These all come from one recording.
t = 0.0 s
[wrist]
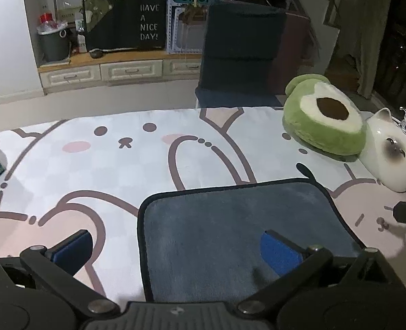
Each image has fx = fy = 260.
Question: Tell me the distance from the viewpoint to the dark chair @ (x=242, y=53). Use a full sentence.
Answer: The depth of the dark chair @ (x=242, y=53) is 1.057 meters.

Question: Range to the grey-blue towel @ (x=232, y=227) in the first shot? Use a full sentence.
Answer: The range from the camera to the grey-blue towel @ (x=232, y=227) in the first shot is 0.316 meters.

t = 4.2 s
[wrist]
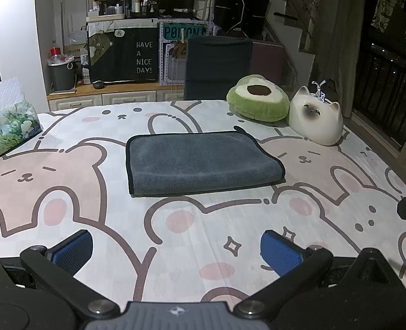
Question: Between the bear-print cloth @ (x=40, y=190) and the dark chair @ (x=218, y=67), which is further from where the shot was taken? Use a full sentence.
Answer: Of the dark chair @ (x=218, y=67) and the bear-print cloth @ (x=40, y=190), the camera is farther from the dark chair.

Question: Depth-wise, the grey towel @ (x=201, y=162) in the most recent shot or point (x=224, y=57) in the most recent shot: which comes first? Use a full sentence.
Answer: The nearer to the camera, of the grey towel @ (x=201, y=162) in the most recent shot and point (x=224, y=57) in the most recent shot, is the grey towel @ (x=201, y=162) in the most recent shot.

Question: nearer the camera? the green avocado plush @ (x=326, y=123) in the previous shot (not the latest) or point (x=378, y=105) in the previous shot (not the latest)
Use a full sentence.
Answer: Of the green avocado plush @ (x=326, y=123) in the previous shot (not the latest) and point (x=378, y=105) in the previous shot (not the latest), the one in front from the camera's view is the green avocado plush @ (x=326, y=123) in the previous shot (not the latest).

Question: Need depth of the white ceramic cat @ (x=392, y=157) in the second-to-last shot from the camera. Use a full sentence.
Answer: The z-distance from the camera to the white ceramic cat @ (x=392, y=157) in the second-to-last shot is 0.393 meters.

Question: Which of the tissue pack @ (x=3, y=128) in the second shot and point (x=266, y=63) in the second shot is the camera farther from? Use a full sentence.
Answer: Between the tissue pack @ (x=3, y=128) in the second shot and point (x=266, y=63) in the second shot, the more distant from the lens is point (x=266, y=63) in the second shot.

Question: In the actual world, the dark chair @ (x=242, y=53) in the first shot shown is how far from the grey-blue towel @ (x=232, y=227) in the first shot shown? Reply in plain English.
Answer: Straight-line distance, the dark chair @ (x=242, y=53) in the first shot shown to the grey-blue towel @ (x=232, y=227) in the first shot shown: 0.950 meters.

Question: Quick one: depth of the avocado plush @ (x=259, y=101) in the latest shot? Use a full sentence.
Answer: Along the camera's viewing axis, the avocado plush @ (x=259, y=101) in the latest shot is 0.640 meters out.

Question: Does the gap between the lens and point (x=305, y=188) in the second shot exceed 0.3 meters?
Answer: Yes

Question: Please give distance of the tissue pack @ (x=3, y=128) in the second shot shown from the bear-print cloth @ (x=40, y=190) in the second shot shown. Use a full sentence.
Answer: The real-world distance between the tissue pack @ (x=3, y=128) in the second shot shown and the bear-print cloth @ (x=40, y=190) in the second shot shown is approximately 0.218 meters.

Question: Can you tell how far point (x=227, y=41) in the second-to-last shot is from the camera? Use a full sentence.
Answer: Measured from the camera, point (x=227, y=41) in the second-to-last shot is 0.985 meters away.

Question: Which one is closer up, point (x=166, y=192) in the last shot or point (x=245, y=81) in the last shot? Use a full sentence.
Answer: Of point (x=166, y=192) in the last shot and point (x=245, y=81) in the last shot, the lower depth value goes to point (x=166, y=192) in the last shot.

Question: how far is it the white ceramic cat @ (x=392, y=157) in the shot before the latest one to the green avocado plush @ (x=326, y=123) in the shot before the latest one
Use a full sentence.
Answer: Measured point to point, the white ceramic cat @ (x=392, y=157) in the shot before the latest one and the green avocado plush @ (x=326, y=123) in the shot before the latest one are 0.163 meters apart.

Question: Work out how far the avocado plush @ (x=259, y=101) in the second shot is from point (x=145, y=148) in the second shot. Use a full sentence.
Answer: The vector from the avocado plush @ (x=259, y=101) in the second shot to point (x=145, y=148) in the second shot has a length of 0.321 meters.

